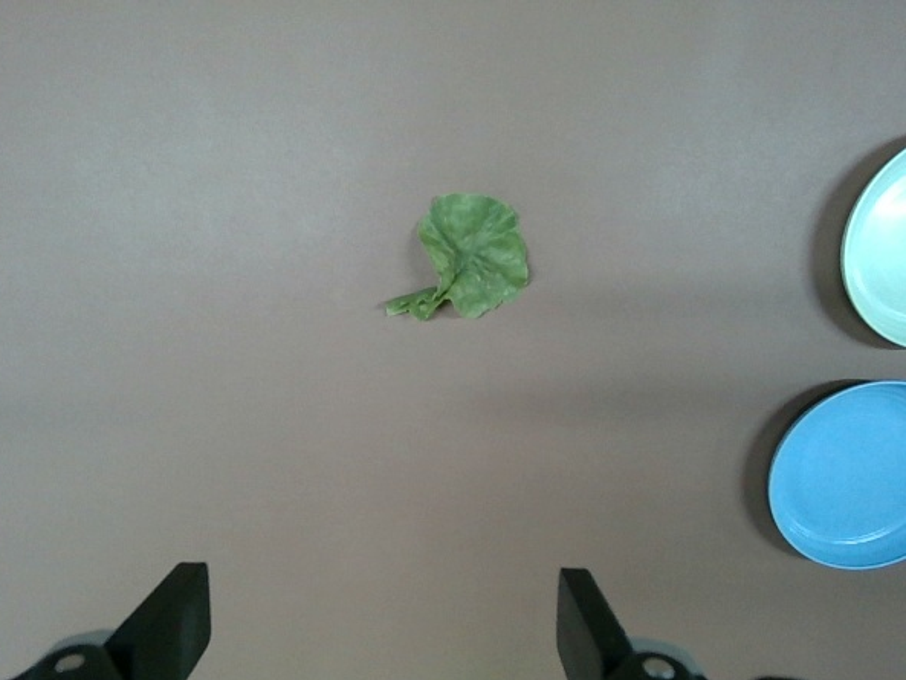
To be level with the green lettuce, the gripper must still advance 39.6 cm.
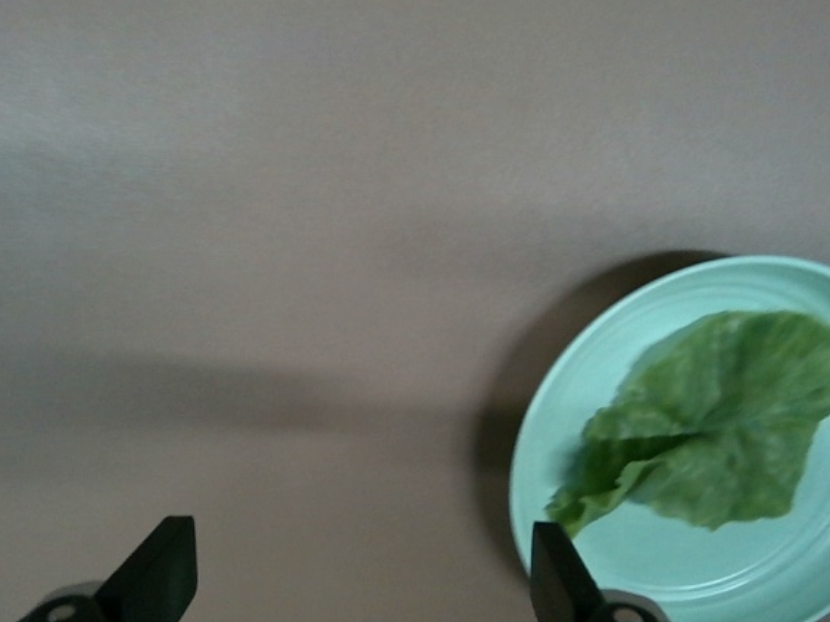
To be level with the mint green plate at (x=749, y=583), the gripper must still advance 12.5 cm.
